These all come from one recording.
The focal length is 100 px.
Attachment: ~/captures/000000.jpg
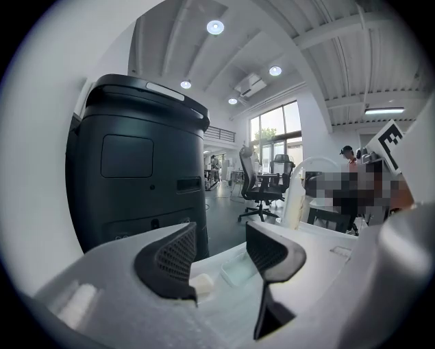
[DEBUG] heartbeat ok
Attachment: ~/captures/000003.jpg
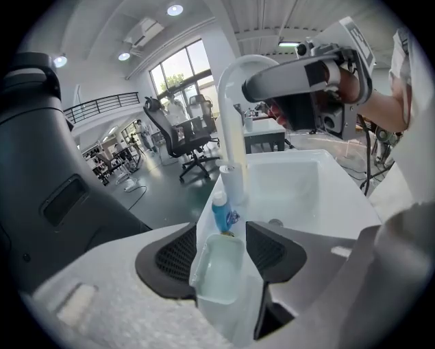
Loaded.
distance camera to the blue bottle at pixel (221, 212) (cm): 18.8
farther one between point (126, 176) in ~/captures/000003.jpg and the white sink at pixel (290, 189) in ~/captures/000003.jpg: point (126, 176) in ~/captures/000003.jpg
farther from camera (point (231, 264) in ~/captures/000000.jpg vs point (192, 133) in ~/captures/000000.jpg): point (192, 133) in ~/captures/000000.jpg
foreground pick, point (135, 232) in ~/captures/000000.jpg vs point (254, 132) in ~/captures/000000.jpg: point (135, 232) in ~/captures/000000.jpg
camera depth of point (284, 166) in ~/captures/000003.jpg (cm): 38.7
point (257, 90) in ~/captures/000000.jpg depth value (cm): 419.2
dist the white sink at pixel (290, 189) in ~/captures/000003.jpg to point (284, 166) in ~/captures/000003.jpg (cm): 11.4
